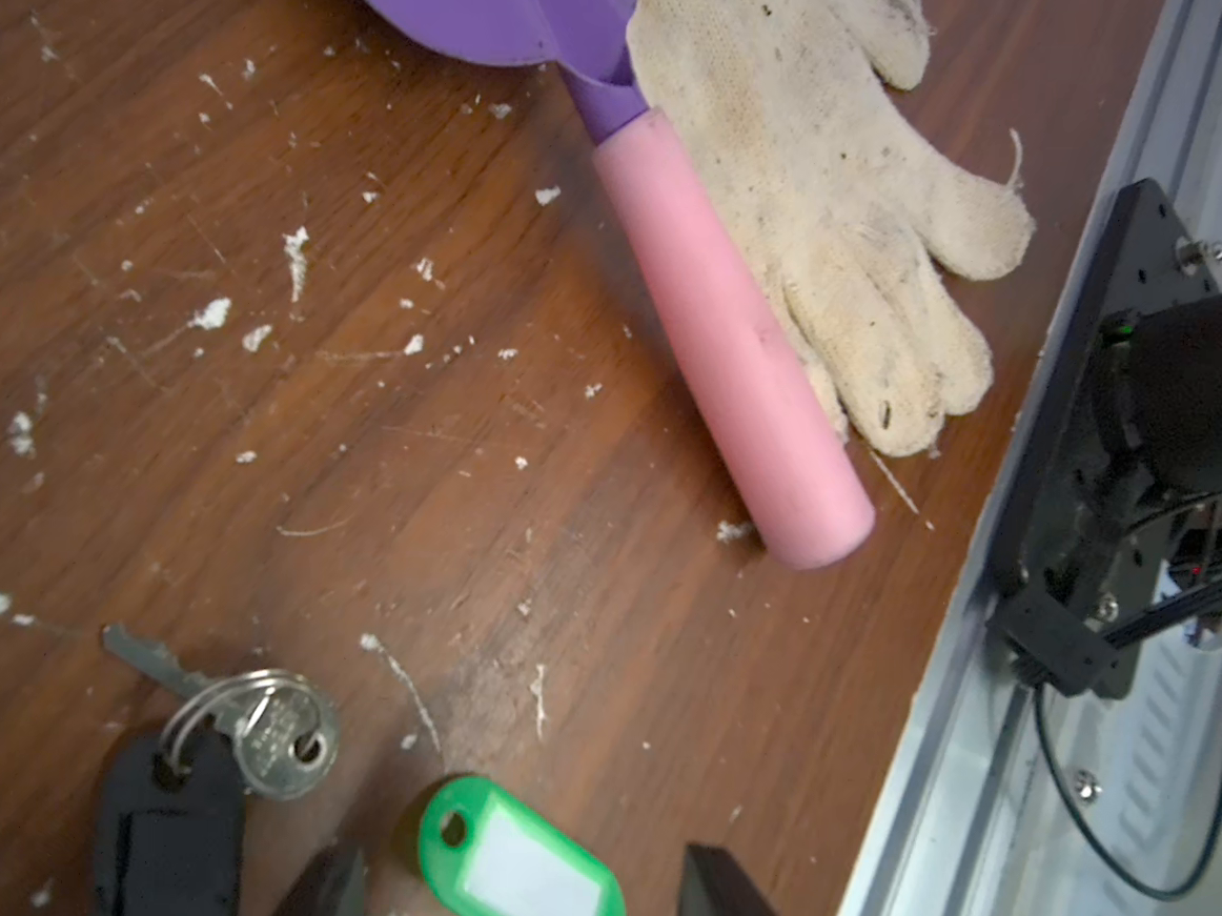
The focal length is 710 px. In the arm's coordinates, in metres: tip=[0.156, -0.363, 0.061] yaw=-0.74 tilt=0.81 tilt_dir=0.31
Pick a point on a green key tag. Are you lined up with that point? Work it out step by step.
Green key tag: at (510, 874)
Spot straight below the gripper: (397, 789)
Error right in the picture ≈ 0.020 m
Error up in the picture ≈ -0.014 m
Picture right, in the arm's axes = (cos(yaw), sin(yaw)) = (cos(-0.74), sin(-0.74)) = (0.738, -0.674)
Picture up, in the arm's axes = (-sin(yaw), cos(yaw)) = (0.674, 0.738)
Move = error right * picture right + error up * picture up = 0.020 * (0.738, -0.674) + (-0.014) * (0.674, 0.738) = (0.005, -0.024) m
New position = tip + move = (0.156, -0.363) + (0.005, -0.024) = (0.161, -0.387) m
Length of the move = sqrt(0.005^2 + (-0.024)^2) = 0.025 m
Lined up (within 0.02 m)? 0.025 >= 0.02, so no
